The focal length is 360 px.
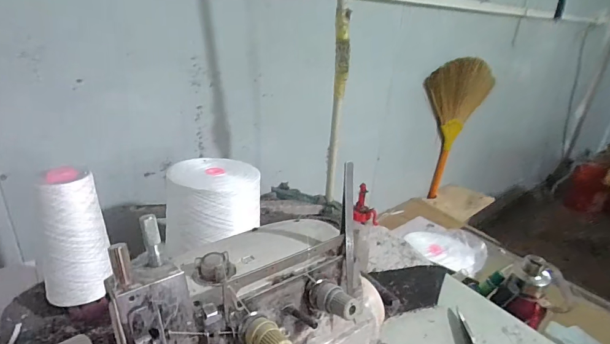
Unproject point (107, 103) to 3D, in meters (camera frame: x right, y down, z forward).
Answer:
(-0.334, -0.115, 0.608)

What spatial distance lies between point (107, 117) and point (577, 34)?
194.8 centimetres

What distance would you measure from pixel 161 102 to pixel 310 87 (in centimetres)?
33.0

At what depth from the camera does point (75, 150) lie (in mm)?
601

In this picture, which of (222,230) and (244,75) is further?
(244,75)

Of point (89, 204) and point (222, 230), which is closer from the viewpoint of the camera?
point (89, 204)

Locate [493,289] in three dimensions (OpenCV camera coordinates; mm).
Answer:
(333, 207, 638)

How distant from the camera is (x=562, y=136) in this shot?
1895 millimetres

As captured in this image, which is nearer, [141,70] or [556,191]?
[141,70]

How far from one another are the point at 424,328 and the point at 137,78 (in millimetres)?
608

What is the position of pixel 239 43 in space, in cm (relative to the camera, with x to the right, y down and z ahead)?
(-12.8, -25.1, 70.8)

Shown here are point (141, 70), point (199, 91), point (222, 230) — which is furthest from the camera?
point (199, 91)

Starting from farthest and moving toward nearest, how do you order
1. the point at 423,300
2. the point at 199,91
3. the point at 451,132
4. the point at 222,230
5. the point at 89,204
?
the point at 451,132
the point at 199,91
the point at 423,300
the point at 222,230
the point at 89,204

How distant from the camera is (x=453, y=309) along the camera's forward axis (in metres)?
0.54

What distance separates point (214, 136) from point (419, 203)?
87.4cm

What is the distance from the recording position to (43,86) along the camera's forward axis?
1.768 feet

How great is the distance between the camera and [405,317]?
53.1 cm

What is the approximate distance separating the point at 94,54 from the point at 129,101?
0.292ft

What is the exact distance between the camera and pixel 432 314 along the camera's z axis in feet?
1.75

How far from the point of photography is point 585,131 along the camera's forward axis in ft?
6.23

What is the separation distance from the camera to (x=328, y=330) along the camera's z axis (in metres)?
0.33

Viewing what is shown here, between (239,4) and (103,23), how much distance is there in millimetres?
235

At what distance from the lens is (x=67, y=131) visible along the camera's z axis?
584mm
